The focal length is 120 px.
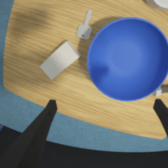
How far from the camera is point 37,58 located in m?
0.23

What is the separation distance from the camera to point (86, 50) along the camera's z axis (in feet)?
0.71

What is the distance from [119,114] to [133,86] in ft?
0.32

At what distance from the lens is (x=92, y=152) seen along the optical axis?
53.4cm

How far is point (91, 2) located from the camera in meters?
0.17

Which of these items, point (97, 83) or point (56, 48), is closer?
point (97, 83)

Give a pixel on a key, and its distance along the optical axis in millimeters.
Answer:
(85,27), 194 millimeters

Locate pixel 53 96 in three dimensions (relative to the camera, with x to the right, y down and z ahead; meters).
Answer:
(-0.075, 0.030, 0.275)

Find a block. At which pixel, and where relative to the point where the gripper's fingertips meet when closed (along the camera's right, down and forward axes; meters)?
[60,59], offset (-0.066, -0.065, 0.092)

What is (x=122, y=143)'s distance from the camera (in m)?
0.33

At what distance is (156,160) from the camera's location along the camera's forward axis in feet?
1.55

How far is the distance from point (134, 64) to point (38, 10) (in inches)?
8.66

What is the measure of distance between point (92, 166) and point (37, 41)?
54.7cm

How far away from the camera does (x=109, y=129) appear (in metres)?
0.30

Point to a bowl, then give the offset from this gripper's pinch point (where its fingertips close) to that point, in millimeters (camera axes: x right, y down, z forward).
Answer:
(129, 59), offset (63, -69, 92)

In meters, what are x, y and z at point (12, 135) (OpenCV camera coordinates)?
(-0.408, 0.280, 0.534)

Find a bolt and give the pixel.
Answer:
(165, 90)

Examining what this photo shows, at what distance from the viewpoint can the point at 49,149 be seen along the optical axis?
1.696 feet

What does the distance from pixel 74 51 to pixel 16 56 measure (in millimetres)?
148
